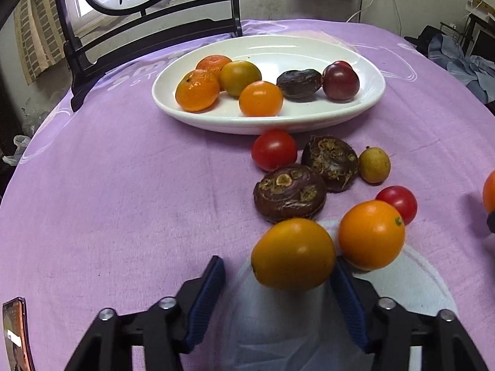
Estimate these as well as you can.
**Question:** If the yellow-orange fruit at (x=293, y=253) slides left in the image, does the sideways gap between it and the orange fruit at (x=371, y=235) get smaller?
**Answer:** no

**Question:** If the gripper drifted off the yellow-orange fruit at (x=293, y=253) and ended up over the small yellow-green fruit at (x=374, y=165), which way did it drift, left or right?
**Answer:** right

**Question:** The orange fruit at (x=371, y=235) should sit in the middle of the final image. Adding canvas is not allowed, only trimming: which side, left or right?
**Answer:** left

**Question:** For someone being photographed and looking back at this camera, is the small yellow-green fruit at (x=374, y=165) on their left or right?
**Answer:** left

